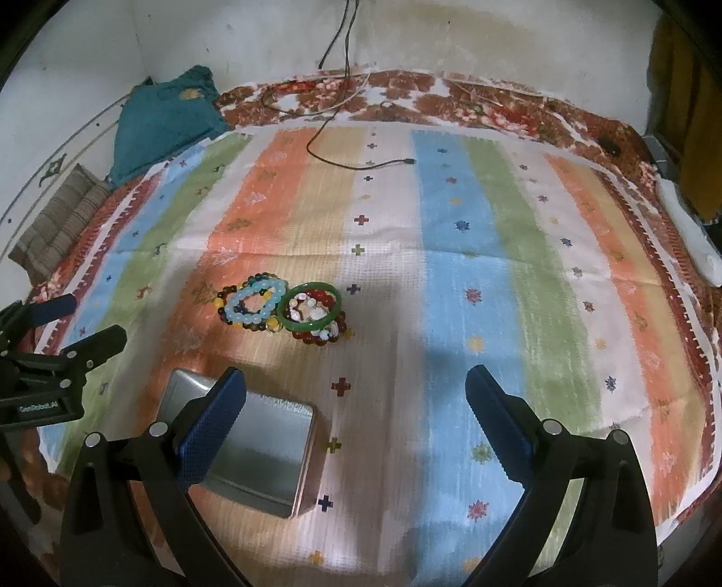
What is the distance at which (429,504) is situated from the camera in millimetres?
182

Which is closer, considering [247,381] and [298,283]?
[247,381]

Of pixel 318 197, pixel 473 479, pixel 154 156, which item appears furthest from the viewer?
pixel 154 156

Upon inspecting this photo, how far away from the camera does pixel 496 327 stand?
281 millimetres

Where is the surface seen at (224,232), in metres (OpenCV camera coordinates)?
(-0.207, -0.096, 0.382)

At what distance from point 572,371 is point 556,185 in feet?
1.338

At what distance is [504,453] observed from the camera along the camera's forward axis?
0.070 metres

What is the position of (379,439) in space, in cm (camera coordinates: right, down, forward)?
(1.7, 12.7, 22.3)

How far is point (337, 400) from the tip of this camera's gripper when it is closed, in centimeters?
13.8

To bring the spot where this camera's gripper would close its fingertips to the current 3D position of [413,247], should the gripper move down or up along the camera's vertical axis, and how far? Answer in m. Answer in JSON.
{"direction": "up", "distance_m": 0.097}

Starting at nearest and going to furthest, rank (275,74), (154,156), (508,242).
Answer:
(508,242)
(154,156)
(275,74)

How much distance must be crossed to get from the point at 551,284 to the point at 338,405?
1.006 feet

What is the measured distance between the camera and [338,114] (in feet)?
1.993

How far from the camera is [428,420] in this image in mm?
229

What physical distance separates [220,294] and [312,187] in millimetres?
232

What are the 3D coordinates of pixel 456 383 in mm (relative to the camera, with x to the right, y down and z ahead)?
(94, 85, 249)

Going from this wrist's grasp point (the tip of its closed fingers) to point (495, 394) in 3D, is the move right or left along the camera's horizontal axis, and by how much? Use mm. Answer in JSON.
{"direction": "right", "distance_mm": 47}

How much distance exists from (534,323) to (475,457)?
0.553 feet

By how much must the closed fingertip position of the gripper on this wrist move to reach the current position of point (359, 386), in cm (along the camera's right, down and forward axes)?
(-0.2, 5.0, 12.6)

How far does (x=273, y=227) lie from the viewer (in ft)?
1.256

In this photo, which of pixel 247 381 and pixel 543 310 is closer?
pixel 247 381

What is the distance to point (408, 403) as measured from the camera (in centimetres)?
24.0

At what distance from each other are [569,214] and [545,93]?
65.3 centimetres

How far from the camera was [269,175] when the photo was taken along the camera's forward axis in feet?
1.508

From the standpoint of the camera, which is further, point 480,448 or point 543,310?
point 543,310

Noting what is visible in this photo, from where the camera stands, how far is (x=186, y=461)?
0.190ft

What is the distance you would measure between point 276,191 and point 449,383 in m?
0.391
